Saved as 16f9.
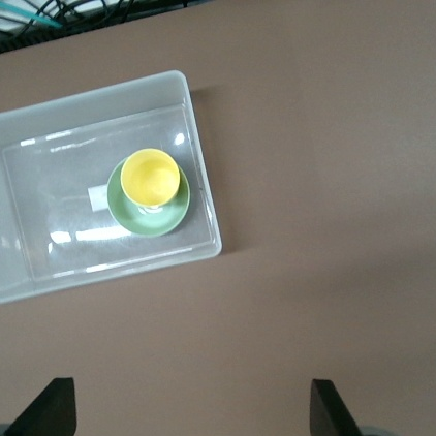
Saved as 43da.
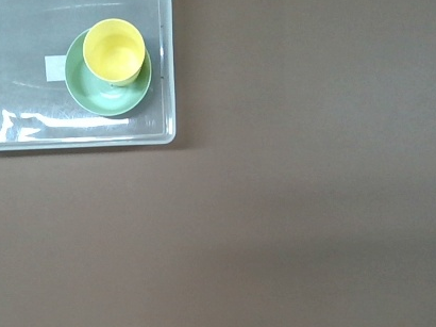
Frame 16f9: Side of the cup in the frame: left.
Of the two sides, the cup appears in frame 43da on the left.
